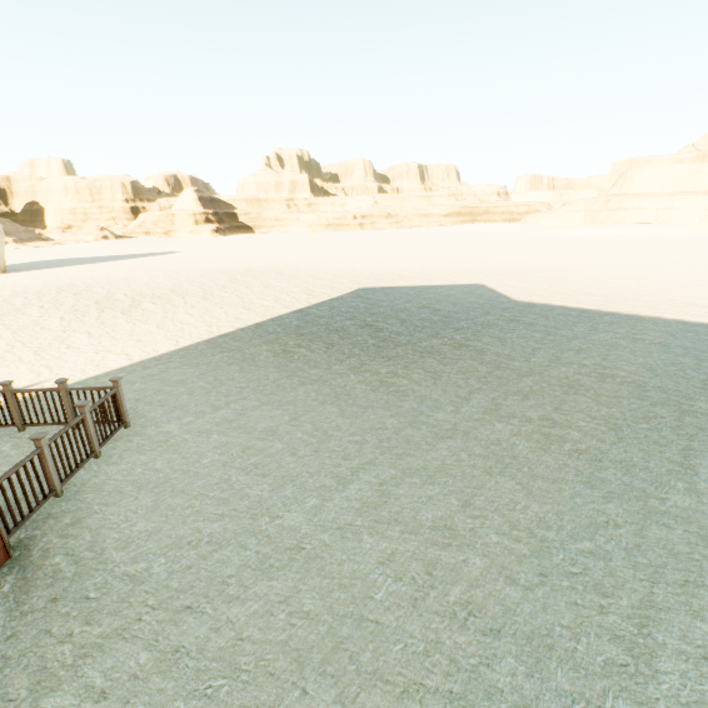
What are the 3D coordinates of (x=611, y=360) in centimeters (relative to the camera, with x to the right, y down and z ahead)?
(667, 18, 1039)

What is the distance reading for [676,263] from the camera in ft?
90.0

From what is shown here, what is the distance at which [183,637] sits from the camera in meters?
3.81

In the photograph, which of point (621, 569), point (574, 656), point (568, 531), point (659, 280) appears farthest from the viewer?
point (659, 280)

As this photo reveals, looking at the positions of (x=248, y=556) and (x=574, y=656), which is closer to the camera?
(x=574, y=656)

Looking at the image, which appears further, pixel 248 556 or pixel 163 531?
pixel 163 531

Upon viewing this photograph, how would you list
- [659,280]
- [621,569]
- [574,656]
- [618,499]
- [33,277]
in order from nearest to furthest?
[574,656]
[621,569]
[618,499]
[659,280]
[33,277]

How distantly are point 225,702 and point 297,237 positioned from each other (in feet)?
249

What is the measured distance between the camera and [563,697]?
128 inches

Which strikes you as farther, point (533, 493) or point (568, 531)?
point (533, 493)

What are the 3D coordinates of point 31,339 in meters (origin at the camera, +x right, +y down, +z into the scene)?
(-11.05, -0.49, 13.74)

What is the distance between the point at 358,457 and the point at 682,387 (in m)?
7.53

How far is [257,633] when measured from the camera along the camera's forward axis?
3827mm

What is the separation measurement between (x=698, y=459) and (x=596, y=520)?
2636mm

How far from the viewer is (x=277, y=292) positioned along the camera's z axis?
21.1 m

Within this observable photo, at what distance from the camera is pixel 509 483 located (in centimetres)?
584

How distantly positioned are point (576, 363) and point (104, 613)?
34.8 feet

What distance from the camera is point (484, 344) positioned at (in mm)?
11924

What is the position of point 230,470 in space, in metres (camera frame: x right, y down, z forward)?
(-1.95, 1.85, 6.31)

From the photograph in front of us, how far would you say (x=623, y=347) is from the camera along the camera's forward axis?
11.4 meters

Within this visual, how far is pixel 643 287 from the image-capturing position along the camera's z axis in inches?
776

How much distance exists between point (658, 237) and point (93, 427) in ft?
202

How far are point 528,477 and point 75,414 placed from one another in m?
8.09
